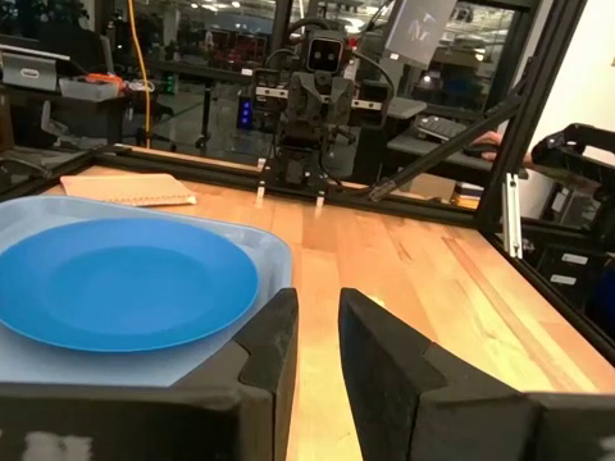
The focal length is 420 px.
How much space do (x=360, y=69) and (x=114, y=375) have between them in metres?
0.494

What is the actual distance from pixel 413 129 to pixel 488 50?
2.919m

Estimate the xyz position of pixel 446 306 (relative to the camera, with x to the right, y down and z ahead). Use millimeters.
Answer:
(164, 91, 503)

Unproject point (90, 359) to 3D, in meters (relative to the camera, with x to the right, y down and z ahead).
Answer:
(-0.168, 0.100, 0.307)

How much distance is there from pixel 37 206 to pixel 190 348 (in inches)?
12.19

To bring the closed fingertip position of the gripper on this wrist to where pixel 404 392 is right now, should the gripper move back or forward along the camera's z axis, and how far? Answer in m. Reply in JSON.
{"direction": "back", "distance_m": 0.047}

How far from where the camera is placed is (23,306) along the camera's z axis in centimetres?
33.4

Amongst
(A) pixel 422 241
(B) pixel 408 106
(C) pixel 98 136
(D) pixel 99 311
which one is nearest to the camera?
(D) pixel 99 311

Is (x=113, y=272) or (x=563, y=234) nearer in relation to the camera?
(x=113, y=272)

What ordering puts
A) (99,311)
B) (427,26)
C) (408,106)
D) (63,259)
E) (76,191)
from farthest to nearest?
(408,106), (427,26), (76,191), (63,259), (99,311)

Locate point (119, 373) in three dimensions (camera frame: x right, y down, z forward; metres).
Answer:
(-0.141, 0.108, 0.300)

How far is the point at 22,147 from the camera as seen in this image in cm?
313.2

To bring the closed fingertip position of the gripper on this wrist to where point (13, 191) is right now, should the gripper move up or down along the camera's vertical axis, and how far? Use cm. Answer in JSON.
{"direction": "up", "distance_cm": 7.3}

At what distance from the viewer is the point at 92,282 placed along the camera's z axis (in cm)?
39.9

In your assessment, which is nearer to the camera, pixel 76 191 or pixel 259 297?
pixel 259 297

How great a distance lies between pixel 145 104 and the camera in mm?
2272

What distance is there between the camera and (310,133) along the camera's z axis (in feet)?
2.246

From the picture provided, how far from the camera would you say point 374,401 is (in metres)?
0.076

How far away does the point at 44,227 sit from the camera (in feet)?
1.564

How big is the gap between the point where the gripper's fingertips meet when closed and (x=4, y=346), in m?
0.309

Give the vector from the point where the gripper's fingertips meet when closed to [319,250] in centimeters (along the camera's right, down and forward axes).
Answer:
(1.4, 0.8, 47.5)

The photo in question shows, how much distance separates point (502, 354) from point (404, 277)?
15.4 cm

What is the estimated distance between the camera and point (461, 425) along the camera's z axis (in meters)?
0.048

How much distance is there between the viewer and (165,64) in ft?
11.567

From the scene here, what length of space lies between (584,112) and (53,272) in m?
3.622

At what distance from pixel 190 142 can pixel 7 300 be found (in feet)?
11.900

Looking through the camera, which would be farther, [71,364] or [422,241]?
[422,241]
